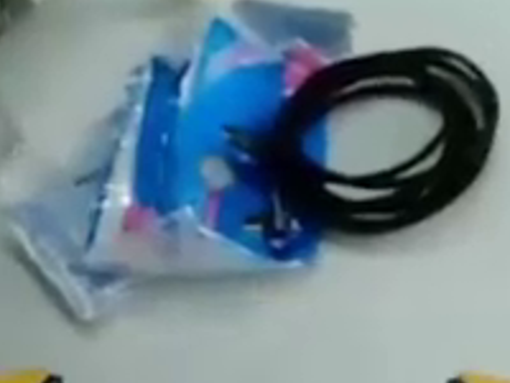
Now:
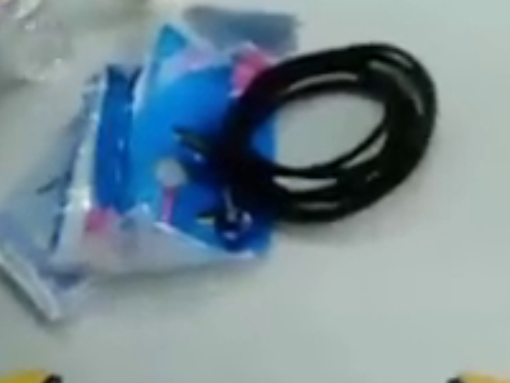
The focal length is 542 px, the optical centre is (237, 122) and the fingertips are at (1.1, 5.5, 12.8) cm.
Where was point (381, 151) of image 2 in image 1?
[438, 162]
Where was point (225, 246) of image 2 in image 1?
[272, 254]
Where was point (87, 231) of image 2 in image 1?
[126, 229]
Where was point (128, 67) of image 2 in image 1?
[175, 59]
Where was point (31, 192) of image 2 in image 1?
[68, 185]
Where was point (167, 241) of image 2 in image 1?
[210, 246]
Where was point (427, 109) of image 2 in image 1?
[488, 123]
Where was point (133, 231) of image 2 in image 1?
[175, 233]
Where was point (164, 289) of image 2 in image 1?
[205, 294]
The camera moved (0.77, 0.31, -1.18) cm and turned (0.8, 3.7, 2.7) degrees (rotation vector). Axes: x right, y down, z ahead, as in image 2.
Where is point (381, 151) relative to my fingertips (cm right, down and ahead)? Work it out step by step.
Match in image 1: (438, 162)
Lens distortion: too large to triangulate
Depth ≈ 23.3 cm
Right of the camera = (x - centre x) * depth / focal length = (381 - 237) * 23.3 / 542 = 6.2 cm
Down from the camera = (y - centre y) * depth / focal length = (151 - 122) * 23.3 / 542 = 1.2 cm
Offset = (right, down, depth) - fingertips = (6.2, 1.2, 23.3) - (1.1, 5.5, 12.8) = (5.1, -4.3, 10.5) cm
Between the fingers? no
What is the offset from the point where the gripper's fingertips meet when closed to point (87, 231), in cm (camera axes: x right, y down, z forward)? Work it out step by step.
Match in image 1: (126, 229)
Lens distortion: too large to triangulate
Depth ≈ 22.8 cm
Right of the camera ≈ -6.6 cm
Down from the camera ≈ 4.8 cm
Offset = (right, down, depth) - fingertips = (-6.6, 4.8, 22.8) - (1.1, 5.5, 12.8) = (-7.7, -0.7, 10.0) cm
Between the fingers? no
